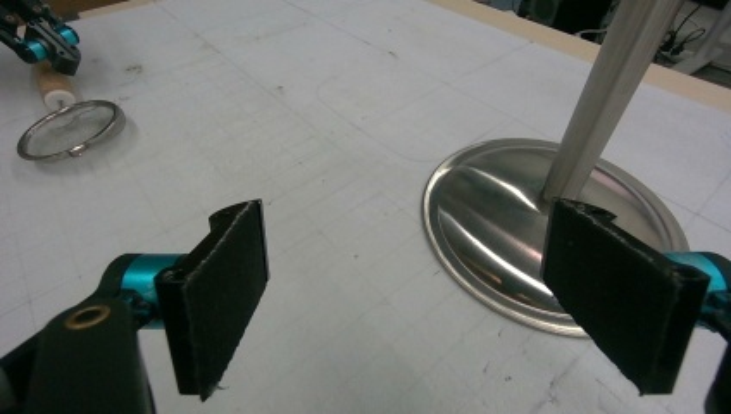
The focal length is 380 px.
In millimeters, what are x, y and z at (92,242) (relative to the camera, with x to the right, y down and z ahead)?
(-163, 21, 222)

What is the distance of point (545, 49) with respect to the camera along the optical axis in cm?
37.0

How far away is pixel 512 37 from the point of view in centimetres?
39.1

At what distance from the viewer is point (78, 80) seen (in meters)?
0.356

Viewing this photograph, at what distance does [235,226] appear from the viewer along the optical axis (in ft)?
0.280

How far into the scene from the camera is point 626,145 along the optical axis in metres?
0.267

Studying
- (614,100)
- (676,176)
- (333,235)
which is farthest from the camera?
(676,176)

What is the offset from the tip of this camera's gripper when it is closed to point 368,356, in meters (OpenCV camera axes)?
(-0.007, 0.062, 0.060)

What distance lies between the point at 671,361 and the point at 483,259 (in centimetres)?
13.2

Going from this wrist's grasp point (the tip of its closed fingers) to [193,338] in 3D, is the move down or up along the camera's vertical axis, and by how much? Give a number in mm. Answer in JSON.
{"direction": "down", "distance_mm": 17}

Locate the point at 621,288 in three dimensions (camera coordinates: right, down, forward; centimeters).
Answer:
(5.1, 1.7, 7.4)

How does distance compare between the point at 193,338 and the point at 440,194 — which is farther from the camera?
the point at 440,194

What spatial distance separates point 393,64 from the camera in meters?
0.358

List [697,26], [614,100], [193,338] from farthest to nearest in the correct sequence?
[697,26], [614,100], [193,338]

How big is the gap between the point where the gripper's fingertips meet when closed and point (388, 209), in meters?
0.120

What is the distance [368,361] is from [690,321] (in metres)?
0.130

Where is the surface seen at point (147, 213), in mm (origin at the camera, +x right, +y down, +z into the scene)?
(-138, 4, 236)

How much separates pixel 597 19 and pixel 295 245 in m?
1.742

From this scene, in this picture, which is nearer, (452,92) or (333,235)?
(333,235)

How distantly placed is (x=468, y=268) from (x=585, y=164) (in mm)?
78

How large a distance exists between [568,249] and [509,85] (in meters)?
0.272

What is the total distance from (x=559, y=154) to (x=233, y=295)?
17.8cm

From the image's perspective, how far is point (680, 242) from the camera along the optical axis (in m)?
0.206

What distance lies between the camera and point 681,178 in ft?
0.797

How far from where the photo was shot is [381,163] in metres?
0.262

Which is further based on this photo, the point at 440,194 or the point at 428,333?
the point at 440,194

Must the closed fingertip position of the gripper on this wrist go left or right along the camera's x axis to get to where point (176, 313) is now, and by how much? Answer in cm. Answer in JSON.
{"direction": "left", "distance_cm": 4.1}
